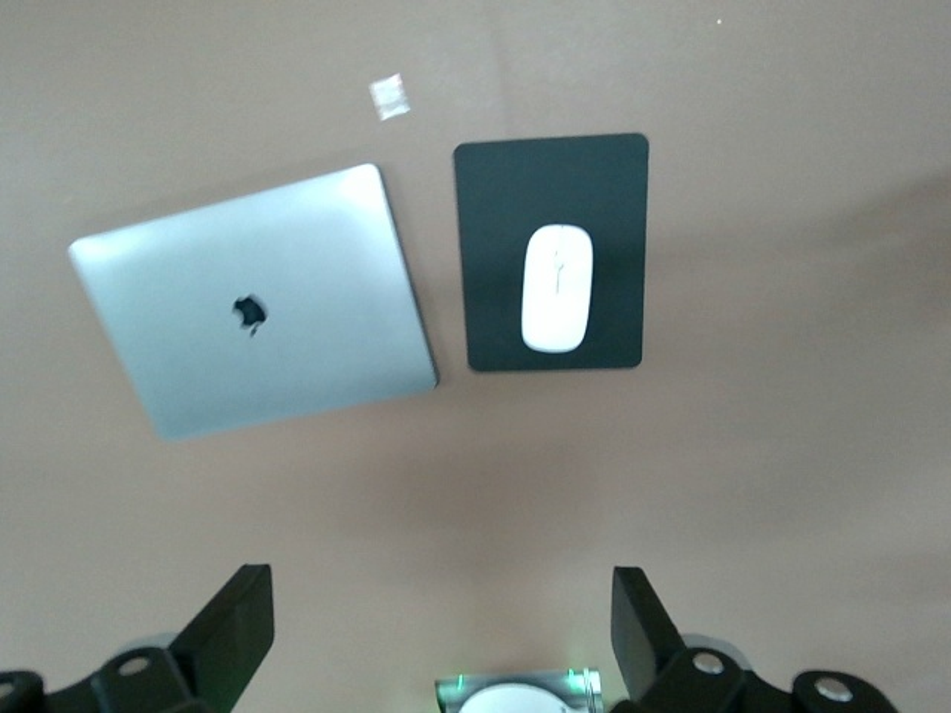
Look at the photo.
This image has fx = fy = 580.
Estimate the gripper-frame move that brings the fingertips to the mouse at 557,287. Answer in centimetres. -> 7.9 centimetres right; 9.8 centimetres up; 35.9 centimetres forward
